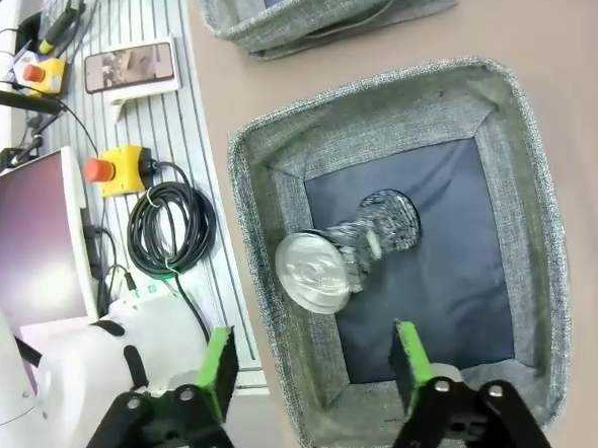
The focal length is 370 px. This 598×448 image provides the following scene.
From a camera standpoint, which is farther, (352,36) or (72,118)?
(72,118)

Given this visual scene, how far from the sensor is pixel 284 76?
346 millimetres

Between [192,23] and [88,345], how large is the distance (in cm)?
40.6

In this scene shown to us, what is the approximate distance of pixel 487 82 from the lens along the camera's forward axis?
0.757ft

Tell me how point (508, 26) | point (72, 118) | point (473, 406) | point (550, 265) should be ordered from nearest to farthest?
1. point (473, 406)
2. point (550, 265)
3. point (508, 26)
4. point (72, 118)

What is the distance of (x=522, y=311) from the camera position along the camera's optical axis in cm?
26.9

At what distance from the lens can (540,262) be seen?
24.1 cm

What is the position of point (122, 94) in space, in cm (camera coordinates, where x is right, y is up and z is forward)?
(-28.1, 20.7, 51.0)

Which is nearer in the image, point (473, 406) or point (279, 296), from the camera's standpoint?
point (473, 406)

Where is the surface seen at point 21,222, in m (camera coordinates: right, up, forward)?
(-0.559, 0.008, 0.586)

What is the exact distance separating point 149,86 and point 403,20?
0.408 m

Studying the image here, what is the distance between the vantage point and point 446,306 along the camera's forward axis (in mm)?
297

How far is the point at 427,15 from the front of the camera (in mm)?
294

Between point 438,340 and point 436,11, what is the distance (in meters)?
0.307

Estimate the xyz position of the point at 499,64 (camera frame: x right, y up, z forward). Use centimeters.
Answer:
(13.2, 10.7, 20.1)

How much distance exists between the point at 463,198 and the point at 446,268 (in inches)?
2.45

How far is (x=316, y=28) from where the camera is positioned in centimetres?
28.7

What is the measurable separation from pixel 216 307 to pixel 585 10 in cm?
61.2

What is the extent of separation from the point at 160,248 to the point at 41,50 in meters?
0.653

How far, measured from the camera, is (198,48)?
379 mm

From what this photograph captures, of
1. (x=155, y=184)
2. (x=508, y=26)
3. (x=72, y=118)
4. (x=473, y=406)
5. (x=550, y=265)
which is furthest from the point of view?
(x=72, y=118)

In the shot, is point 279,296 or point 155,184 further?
point 155,184

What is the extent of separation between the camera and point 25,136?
61.4 centimetres
